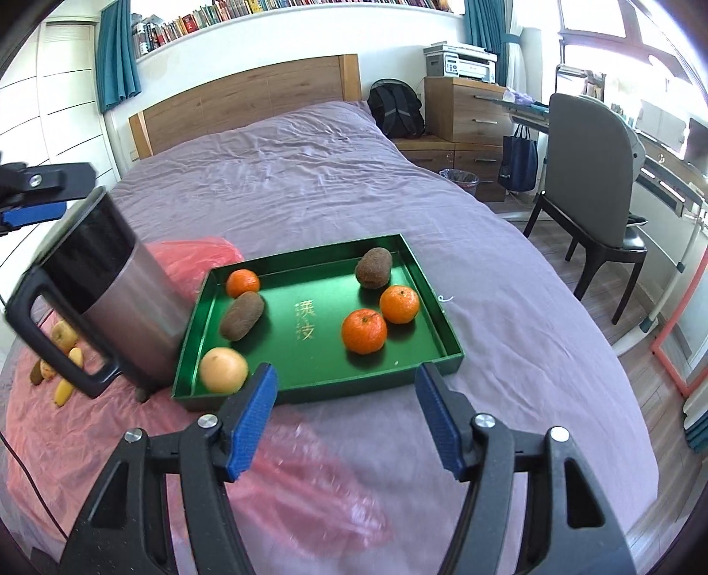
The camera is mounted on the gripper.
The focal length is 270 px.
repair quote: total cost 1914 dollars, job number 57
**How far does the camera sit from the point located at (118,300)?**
8.1 in

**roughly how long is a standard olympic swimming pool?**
it's 50 metres long.

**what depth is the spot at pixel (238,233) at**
19.9 in

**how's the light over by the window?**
very bright, a bit overexposed

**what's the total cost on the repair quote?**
1914 dollars

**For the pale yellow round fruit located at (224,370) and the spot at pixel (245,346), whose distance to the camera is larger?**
The spot at pixel (245,346)

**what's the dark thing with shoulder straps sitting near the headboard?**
a black backpack

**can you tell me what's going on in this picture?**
a robot gripper is reaching over a bed in a bedroom, where some fruit sits in a tray and more lies on a plastic bag.

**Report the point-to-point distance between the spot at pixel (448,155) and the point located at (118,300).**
66.4 in

